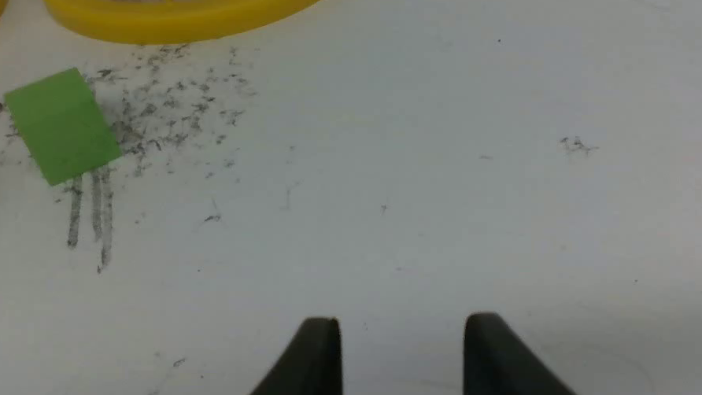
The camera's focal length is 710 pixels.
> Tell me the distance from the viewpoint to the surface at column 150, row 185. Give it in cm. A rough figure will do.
About 33 centimetres.
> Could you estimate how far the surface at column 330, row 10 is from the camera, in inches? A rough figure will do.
About 17 inches.
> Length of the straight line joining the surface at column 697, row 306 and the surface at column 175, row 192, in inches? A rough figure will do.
About 9 inches.
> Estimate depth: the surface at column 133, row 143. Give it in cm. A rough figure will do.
About 35 centimetres.
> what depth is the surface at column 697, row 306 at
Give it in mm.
About 249 millimetres.
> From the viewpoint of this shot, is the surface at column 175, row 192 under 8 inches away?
No.
